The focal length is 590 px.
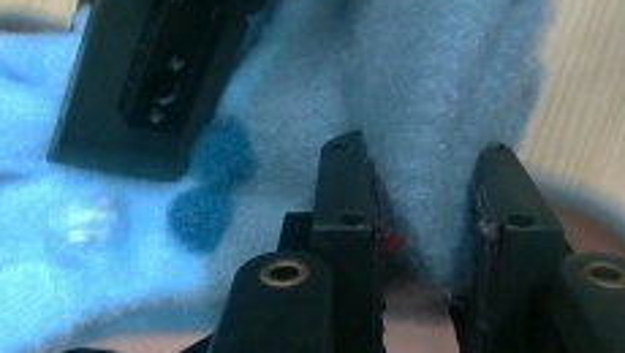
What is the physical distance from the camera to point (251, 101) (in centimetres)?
11.2

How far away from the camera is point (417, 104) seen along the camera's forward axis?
88 mm

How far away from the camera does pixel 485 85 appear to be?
0.301ft

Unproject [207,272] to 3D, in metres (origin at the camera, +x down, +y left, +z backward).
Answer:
(0.017, 0.018, -0.107)

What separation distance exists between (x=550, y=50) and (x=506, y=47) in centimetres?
16.4

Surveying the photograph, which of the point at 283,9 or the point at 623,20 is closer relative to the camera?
the point at 283,9

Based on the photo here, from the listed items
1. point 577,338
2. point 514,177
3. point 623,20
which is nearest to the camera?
point 577,338

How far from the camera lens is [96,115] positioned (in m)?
0.112

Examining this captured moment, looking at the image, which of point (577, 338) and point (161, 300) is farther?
point (161, 300)

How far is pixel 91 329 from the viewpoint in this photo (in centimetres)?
11.1

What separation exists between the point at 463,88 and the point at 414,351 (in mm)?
146

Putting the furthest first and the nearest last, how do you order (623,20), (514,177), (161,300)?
(623,20), (161,300), (514,177)

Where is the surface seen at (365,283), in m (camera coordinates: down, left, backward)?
(0.013, -0.007, -0.074)

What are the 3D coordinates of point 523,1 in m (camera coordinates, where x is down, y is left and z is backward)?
(-0.028, -0.034, -0.091)

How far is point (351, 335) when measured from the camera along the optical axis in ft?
0.247

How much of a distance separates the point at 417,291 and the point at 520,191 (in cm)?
2.2

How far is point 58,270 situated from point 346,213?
0.062 meters

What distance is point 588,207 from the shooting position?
213 millimetres

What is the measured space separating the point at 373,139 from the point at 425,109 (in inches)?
0.40

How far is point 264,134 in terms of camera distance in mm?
106

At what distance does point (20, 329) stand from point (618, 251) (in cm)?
18.9

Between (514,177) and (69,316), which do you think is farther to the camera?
(69,316)

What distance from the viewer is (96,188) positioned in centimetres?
12.5
